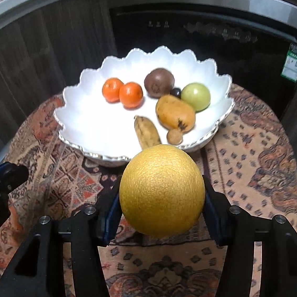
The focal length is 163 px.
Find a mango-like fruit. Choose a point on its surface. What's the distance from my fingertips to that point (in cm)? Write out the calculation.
Where the fingertips would meet: pixel (162, 180), depth ≈ 12.9 cm
Mango-like fruit: pixel (175, 112), depth ≈ 22.8 cm
Ahead = object depth - fingertip depth = 22.8 - 12.9 = 9.9 cm
Right of the fingertips ≈ 1.8 cm
Down from the fingertips ≈ -6.9 cm
Total distance = sqrt(ahead^2 + right^2 + down^2) = sqrt(9.9^2 + 1.8^2 + (-6.9)^2) = 12.2 cm
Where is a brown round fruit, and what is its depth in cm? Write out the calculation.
Pixel: (158, 82)
Opposite edges: (145, 88), (173, 76)
Size in pixels = sqrt((173 - 145)^2 + (88 - 76)^2) = 30 px
Physical size ≈ 5.4 cm
Distance = focal length * physical size / size in pixels = 163 * 5.4 / 30 = 29.3 cm
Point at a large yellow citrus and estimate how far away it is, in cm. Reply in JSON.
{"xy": [161, 190], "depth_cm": 7.9}
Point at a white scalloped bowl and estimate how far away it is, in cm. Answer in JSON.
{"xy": [86, 123], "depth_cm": 26.1}
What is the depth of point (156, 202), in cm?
7.7
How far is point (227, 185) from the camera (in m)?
0.19
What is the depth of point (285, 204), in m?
0.16
